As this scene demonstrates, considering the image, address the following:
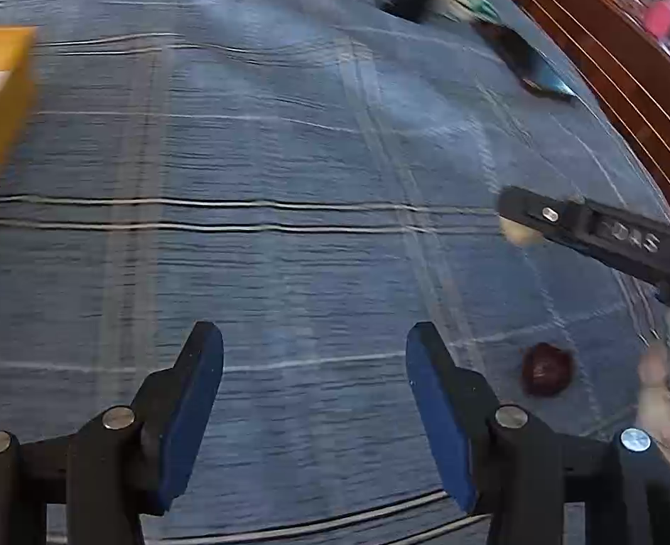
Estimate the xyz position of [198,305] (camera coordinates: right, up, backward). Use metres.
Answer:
(-0.058, -0.015, -0.181)

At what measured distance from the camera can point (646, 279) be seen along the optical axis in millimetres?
144

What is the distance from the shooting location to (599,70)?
2.917ft

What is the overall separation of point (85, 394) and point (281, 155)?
0.547 ft

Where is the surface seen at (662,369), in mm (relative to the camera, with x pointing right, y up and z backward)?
(151, -50, -158)

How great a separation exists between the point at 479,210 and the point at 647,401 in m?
0.162

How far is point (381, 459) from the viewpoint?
0.549 ft

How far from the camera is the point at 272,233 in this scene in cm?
21.4

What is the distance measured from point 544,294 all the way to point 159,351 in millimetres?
217

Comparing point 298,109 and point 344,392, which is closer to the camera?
point 344,392

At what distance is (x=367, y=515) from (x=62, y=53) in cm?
33.1

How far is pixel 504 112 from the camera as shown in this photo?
1.163 ft

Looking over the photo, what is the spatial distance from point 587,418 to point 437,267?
0.407 feet

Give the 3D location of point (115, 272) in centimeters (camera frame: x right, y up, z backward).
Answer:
(-9.6, -0.2, -17.6)

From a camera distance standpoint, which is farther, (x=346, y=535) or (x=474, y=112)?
(x=474, y=112)

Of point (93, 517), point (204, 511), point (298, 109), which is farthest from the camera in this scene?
point (298, 109)

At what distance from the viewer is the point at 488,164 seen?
29.2 cm

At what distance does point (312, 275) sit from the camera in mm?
208

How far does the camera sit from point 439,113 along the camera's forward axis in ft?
0.970

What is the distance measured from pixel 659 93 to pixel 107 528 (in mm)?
1136

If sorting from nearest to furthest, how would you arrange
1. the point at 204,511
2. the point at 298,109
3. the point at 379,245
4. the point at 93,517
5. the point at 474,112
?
the point at 93,517 < the point at 204,511 < the point at 379,245 < the point at 298,109 < the point at 474,112

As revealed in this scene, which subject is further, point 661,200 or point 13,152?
point 661,200

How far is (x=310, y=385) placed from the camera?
0.178m
